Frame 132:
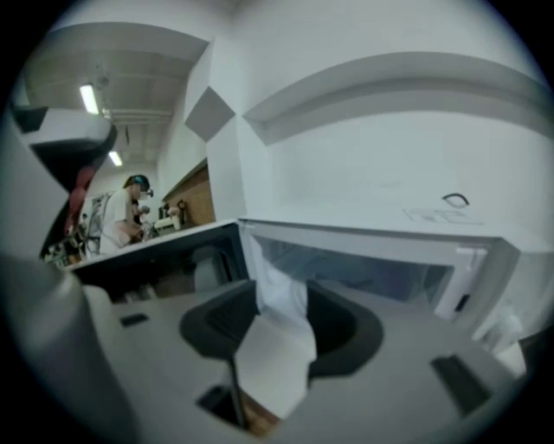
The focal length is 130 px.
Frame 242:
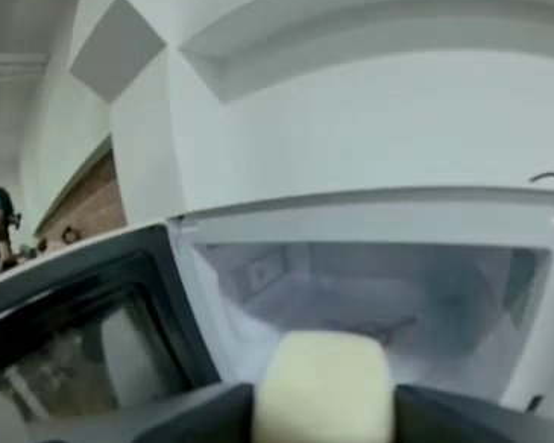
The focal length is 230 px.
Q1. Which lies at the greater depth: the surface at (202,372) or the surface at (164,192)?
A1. surface at (164,192)

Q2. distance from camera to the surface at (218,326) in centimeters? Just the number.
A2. 24.1

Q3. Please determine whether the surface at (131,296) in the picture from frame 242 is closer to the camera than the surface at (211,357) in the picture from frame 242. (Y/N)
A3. Y

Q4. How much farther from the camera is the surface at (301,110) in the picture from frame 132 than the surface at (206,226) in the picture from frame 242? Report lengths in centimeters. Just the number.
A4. 32.9

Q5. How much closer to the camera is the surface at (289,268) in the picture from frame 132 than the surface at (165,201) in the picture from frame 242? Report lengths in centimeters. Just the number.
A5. 30.8

